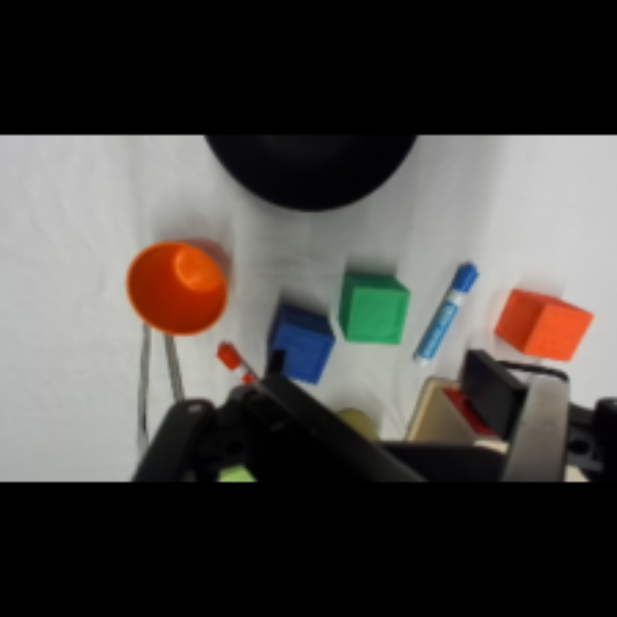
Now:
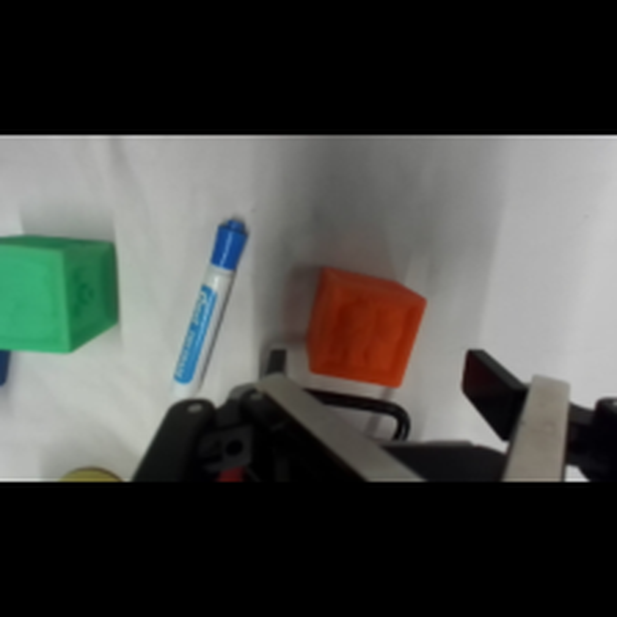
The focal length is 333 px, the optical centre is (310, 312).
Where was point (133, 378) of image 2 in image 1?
[387, 355]
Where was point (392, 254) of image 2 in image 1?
[554, 282]
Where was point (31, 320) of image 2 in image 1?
[383, 327]
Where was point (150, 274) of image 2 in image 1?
[411, 294]
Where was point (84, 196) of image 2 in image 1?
[383, 251]
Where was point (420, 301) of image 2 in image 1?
[590, 315]
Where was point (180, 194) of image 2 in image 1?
[438, 249]
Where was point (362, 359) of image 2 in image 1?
[551, 346]
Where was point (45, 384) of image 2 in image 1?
[336, 359]
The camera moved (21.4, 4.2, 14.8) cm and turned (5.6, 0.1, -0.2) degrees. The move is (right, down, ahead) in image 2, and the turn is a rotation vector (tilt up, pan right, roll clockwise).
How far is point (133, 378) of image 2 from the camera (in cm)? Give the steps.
Same point in image 1: (387, 355)
Lens distortion: small
With the camera's turn undone = (387, 355) rotated by (-5.6, -0.1, 0.2) degrees = (388, 389)
Shift in x = 388 - 133 = 255 px
Pixels from centre = 388 - 310 = 78 px
Depth = (focal length × move right - pixels from centre × move ahead) / shift = (333 × 21.4 - 78 × 14.8) / 255 = (7126.2 - 1154.4) / 255 = 5971.8 / 255 = 23.4 cm
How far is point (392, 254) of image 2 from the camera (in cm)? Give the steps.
Same point in image 1: (554, 282)
Lens distortion: small
With the camera's turn undone = (554, 282) rotated by (-5.6, -0.1, 0.2) degrees = (552, 315)
Shift in x = 552 - 392 = 160 px
Pixels from centre = 552 - 310 = 242 px
Depth = (focal length × move right - pixels from centre × move ahead) / shift = (333 × 21.4 - 242 × 14.8) / 160 = (7126.2 - 3581.6) / 160 = 3544.6 / 160 = 22.2 cm
